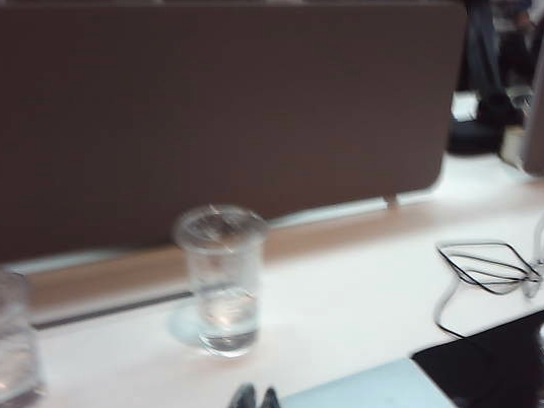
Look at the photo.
What's the lateral misalignment of the cup at (x=221, y=238) relative to the jaws?

77 millimeters left.

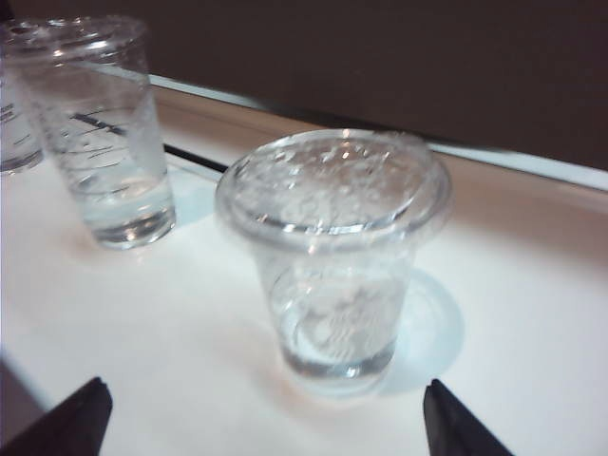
What's the lateral misalignment of the cup at (x=81, y=66) relative to the jaws?

126 millimeters left.

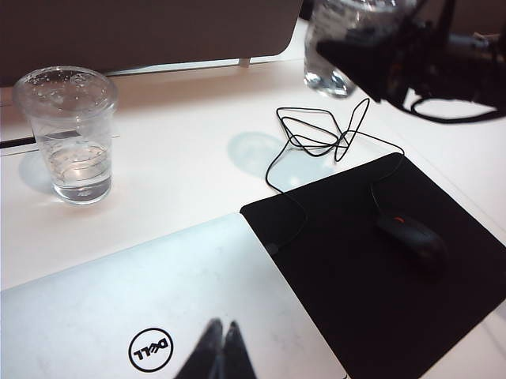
What's the lateral misalignment of the cup at (x=67, y=103) relative to the jaws?

184 millimeters left.

